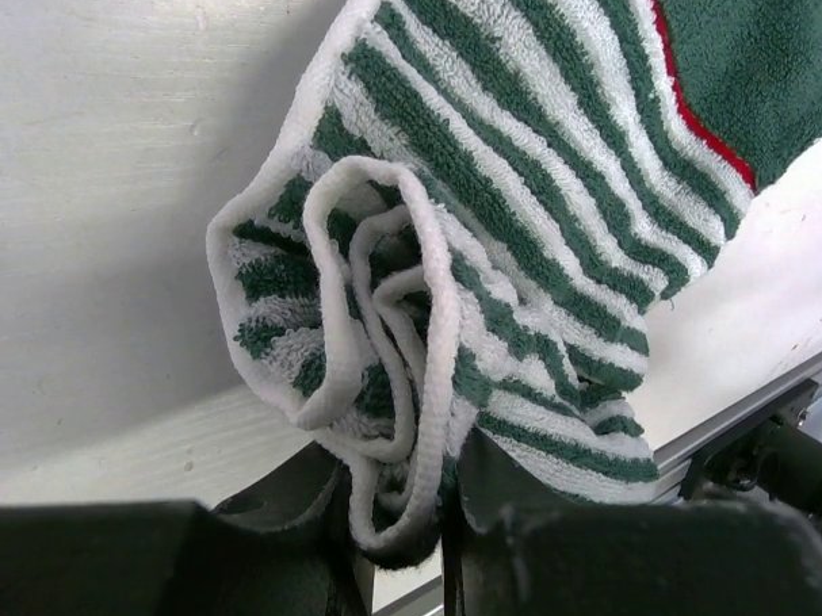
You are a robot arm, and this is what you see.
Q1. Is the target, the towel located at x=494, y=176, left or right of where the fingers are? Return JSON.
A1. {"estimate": "right"}

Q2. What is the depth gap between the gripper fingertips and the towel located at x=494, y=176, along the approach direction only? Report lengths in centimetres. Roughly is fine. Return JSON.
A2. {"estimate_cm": 3}

